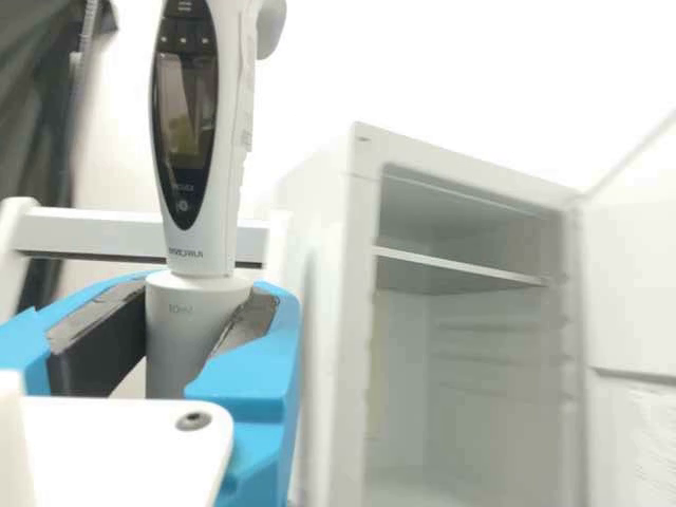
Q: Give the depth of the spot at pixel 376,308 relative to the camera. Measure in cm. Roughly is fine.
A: 74cm
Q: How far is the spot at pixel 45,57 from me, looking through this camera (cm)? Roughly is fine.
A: 144cm
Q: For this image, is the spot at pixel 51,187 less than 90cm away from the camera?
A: no
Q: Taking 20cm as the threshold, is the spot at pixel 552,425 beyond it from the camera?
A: yes
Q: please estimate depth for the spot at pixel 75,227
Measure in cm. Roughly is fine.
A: 47cm
